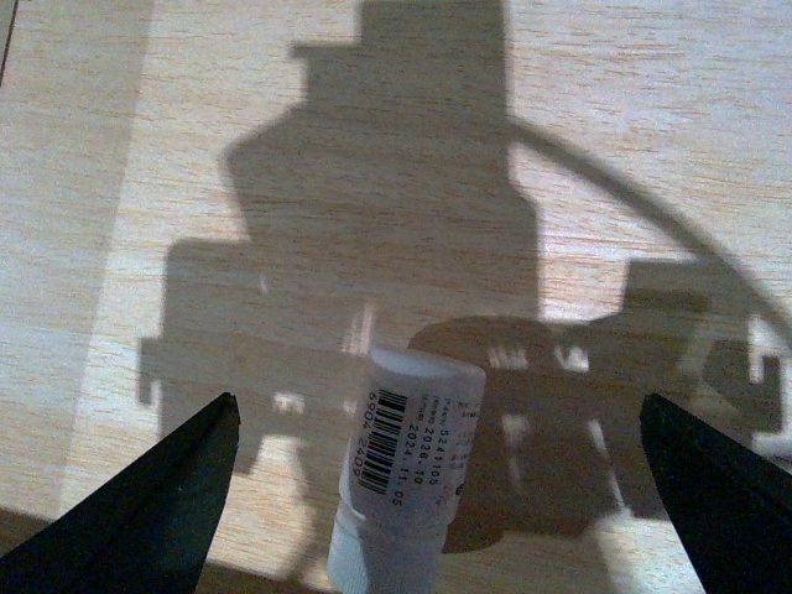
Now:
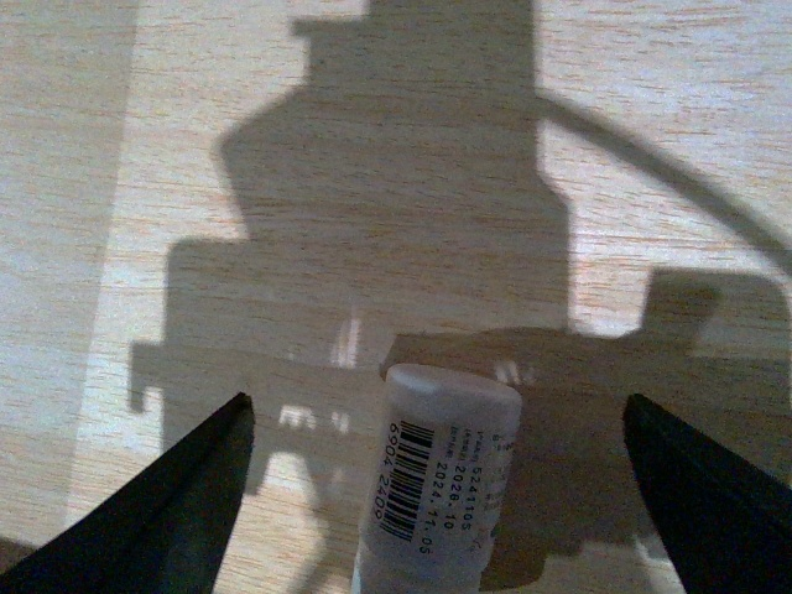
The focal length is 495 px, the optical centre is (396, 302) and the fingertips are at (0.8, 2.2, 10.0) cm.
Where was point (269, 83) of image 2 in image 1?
[268, 93]
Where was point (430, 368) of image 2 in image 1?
[406, 348]
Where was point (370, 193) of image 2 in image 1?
[357, 194]
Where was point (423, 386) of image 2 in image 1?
[399, 361]
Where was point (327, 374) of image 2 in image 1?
[315, 355]
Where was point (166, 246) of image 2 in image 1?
[169, 237]
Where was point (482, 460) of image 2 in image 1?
[449, 424]
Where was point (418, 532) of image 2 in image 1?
[392, 486]
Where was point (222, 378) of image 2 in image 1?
[216, 358]
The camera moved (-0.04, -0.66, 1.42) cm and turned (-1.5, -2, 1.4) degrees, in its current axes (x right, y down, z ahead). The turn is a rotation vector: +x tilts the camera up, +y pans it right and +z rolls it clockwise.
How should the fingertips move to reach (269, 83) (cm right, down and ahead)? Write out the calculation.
Same point in image 1: (268, 93)
Lens distortion: small
Without the rotation = (268, 93) rotated by (1.5, 2, -1.4) degrees = (280, 82)
Disparity in x = 280 − 269 = 11 px
Pixels from centre = 280 − 396 = -116 px
Depth = (focal length × move right − pixels from centre × move ahead) / disparity = (495 × (-0.04) − (-116) × 1.42) / 11 = (-19.8 − (-164.72)) / 11 = 144.92 / 11 = 13.2 cm
Right of the camera = (x − centre x) × depth / focal length = (269 − 396) × 13.2 / 495 = -3.4 cm
Down from the camera = (y − centre y) × depth / focal length = (83 − 302) × 13.2 / 495 = -5.8 cm
Offset = (right, down, depth) − fingertips = (-3.4, -5.8, 13.2) − (0.8, 2.2, 10.0) = (-4.2, -8.0, 3.2) cm
Between the fingers? no
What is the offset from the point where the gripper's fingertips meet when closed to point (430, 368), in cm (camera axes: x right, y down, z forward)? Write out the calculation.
Same point in image 1: (406, 348)
Lens distortion: small
Without the rotation = (406, 348) rotated by (1.5, 2, -1.4) degrees = (424, 335)
Disparity in y = 335 − 368 = -33 px
Pixels from centre = 335 − 302 = 33 px
Depth = (focal length × move down − pixels from centre × move ahead) / disparity = (495 × (-0.66) − 33 × 1.42) / (-33) = (-326.7 − 46.86) / (-33) = -373.56 / (-33) = 11.3 cm
Right of the camera = (x − centre x) × depth / focal length = (430 − 396) × 11.3 / 495 = 0.8 cm
Down from the camera = (y − centre y) × depth / focal length = (368 − 302) × 11.3 / 495 = 1.5 cm
Offset = (right, down, depth) − fingertips = (0.8, 1.5, 11.3) − (0.8, 2.2, 10.0) = (0.0, -0.7, 1.3) cm
Between the fingers? maybe
